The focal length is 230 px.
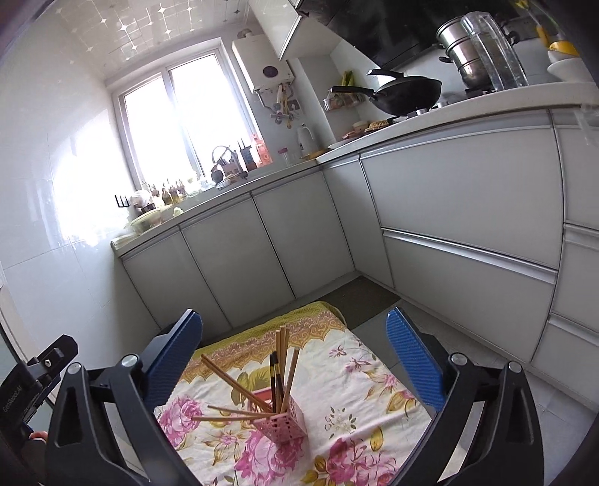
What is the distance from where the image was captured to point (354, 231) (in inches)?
46.26

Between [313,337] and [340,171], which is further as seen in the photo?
[340,171]

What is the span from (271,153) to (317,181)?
61.7cm

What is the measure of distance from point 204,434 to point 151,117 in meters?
2.100

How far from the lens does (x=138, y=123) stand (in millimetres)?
1409

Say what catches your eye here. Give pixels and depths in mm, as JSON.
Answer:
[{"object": "pink basket", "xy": [279, 424], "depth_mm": 307}, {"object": "cloth", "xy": [337, 429], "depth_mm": 320}, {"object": "chopsticks", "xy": [283, 369], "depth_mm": 350}]

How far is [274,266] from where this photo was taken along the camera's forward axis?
1.231 m

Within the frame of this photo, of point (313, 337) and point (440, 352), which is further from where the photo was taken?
point (313, 337)

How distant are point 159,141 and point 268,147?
91.1cm

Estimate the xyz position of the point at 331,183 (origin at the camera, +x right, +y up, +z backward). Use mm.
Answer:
(191, 333, -1166)

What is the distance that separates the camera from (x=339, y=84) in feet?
4.390

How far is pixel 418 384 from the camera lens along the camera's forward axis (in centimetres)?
7.3

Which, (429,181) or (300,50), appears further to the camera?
(300,50)

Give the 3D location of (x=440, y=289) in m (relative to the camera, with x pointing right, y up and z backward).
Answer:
(0.514, -0.149, -0.694)

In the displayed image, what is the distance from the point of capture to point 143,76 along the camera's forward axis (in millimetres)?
1282

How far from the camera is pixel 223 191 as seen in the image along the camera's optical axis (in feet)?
4.910

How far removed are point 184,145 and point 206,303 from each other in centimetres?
125.0

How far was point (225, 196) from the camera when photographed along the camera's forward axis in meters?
1.092
